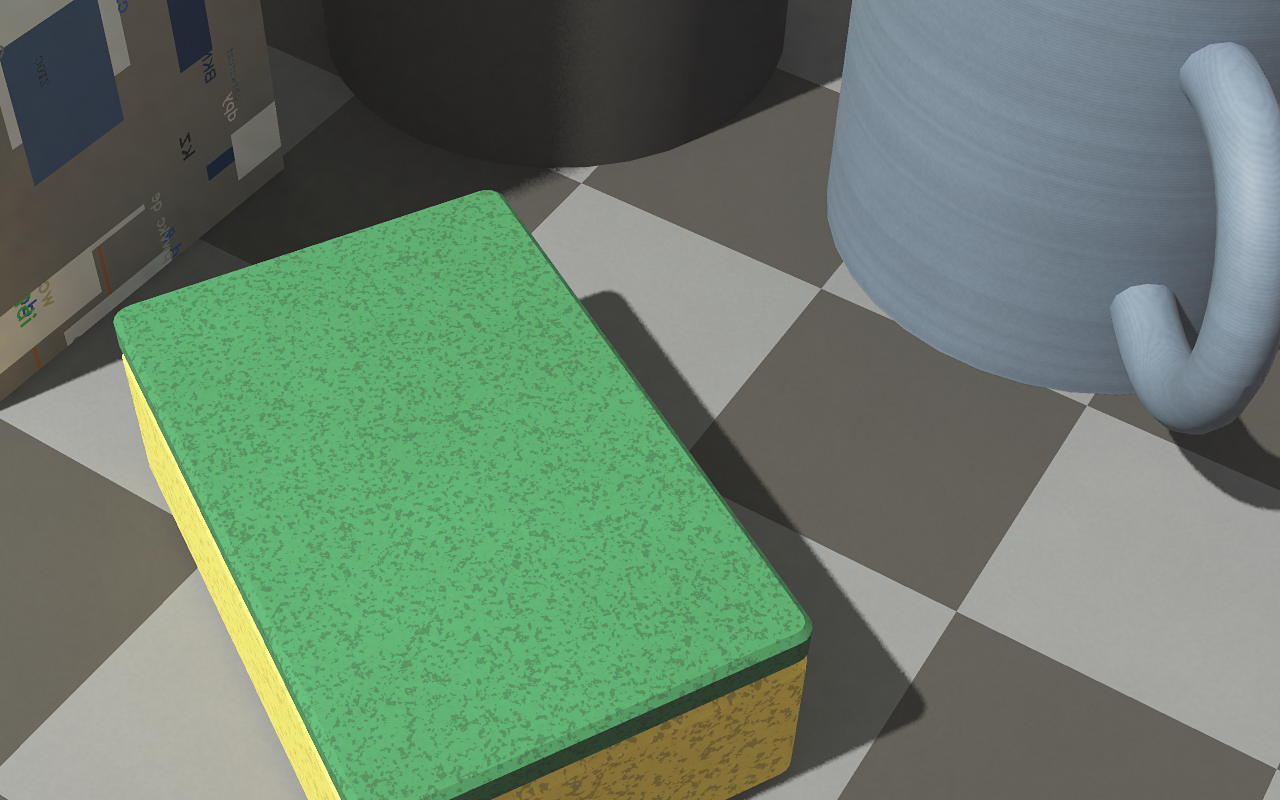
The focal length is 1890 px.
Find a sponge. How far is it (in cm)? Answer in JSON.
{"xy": [460, 526], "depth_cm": 23.8}
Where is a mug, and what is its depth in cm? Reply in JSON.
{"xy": [1070, 191], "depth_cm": 27.3}
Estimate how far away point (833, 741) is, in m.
0.256
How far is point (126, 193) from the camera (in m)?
0.297
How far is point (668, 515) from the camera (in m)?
0.240
